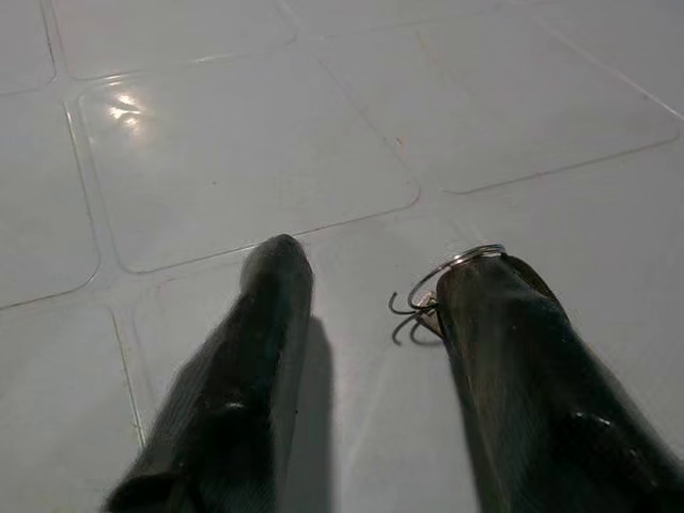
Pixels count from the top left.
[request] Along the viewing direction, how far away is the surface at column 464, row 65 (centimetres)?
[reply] I'd say 19.7 centimetres.
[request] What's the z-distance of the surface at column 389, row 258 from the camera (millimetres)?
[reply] Somewhere near 133 millimetres.
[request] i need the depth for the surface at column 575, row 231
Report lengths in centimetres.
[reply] Roughly 13.9 centimetres from the viewpoint.
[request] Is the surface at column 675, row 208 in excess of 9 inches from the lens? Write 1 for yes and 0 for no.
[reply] 0
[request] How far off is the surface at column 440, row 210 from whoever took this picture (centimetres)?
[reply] Somewhere near 14.4 centimetres.
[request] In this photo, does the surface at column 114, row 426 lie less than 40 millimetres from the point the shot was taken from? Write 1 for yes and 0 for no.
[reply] 0
